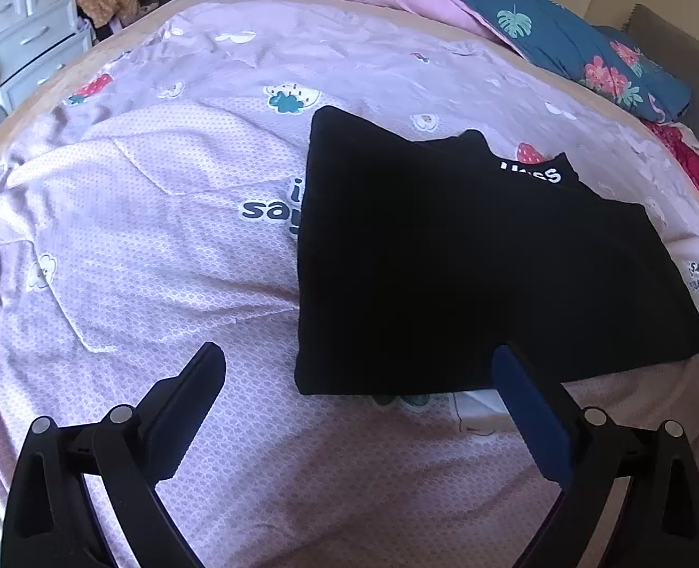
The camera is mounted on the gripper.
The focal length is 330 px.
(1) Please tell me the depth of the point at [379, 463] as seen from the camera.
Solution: 15.0 centimeters
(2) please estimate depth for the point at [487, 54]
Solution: 52.1 centimeters
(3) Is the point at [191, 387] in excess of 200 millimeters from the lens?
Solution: No
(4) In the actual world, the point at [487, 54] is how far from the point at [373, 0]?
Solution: 54.0 centimeters
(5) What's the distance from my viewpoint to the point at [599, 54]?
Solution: 63.1 centimeters
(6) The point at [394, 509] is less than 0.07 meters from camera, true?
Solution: No
